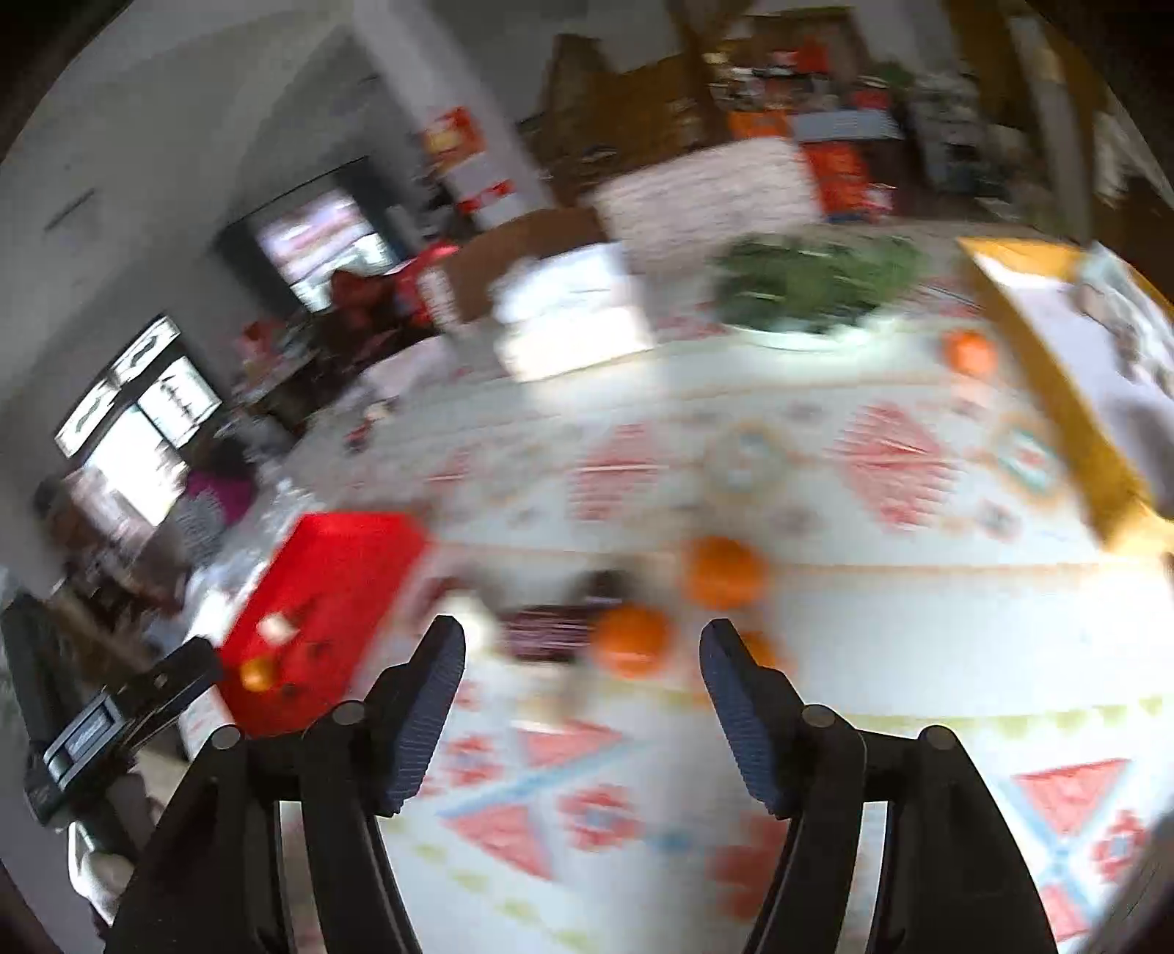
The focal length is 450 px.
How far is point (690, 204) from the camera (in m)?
0.696
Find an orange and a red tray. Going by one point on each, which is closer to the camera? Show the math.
Orange: at (629, 637), depth ≈ 18.8 cm
Red tray: at (340, 568), depth ≈ 40.0 cm
Compare the depths: 18.8 < 40.0
Closer to the camera: orange
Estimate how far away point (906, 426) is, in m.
0.217
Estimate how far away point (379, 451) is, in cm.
56.3
